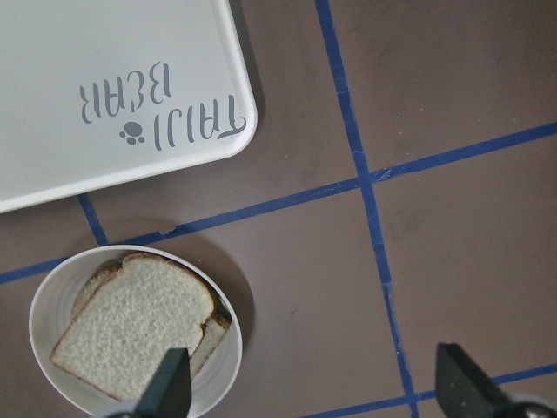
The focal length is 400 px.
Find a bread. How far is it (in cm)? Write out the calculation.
Location: (150, 306)
Edge pixels: (106, 394), (179, 266)
Apparent size = √((179 − 106)² + (394 − 266)²) = 147 px
Physical size ≈ 13.6 cm
Distance = focal length × physical size ÷ apparent size = 400 × 13.6 ÷ 147 = 37.0 cm
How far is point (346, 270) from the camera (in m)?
0.375
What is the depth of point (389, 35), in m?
0.315
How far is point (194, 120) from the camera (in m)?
0.338
